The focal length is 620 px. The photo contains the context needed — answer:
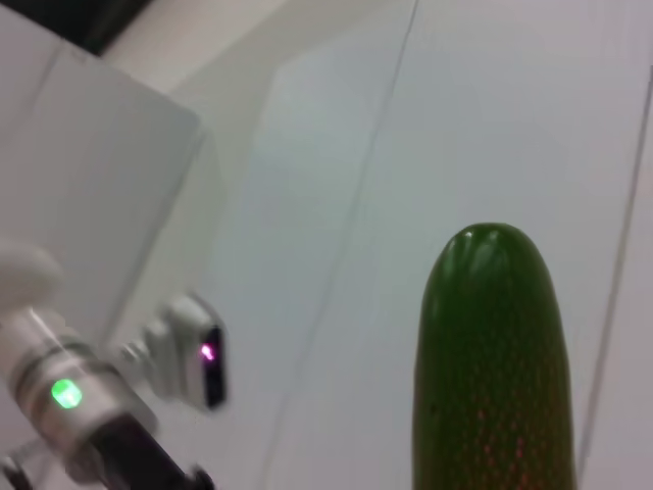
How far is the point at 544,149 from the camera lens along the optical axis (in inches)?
20.04

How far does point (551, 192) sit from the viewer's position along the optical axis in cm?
48.9

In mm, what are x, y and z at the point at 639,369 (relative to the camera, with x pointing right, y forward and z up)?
(191, 390, -76)

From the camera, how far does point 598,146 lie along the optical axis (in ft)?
1.537

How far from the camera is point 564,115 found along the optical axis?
0.503 meters

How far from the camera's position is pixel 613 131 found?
18.20 inches

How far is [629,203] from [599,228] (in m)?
0.026

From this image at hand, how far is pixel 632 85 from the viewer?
46.4 cm

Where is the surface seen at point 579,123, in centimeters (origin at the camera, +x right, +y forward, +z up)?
(19.2, 48.9, 9.8)

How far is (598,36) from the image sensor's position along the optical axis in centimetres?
50.3

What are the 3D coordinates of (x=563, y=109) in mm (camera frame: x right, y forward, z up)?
(186, 506, 112)

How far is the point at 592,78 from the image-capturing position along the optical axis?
49.4cm

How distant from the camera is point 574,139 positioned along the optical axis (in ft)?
1.598
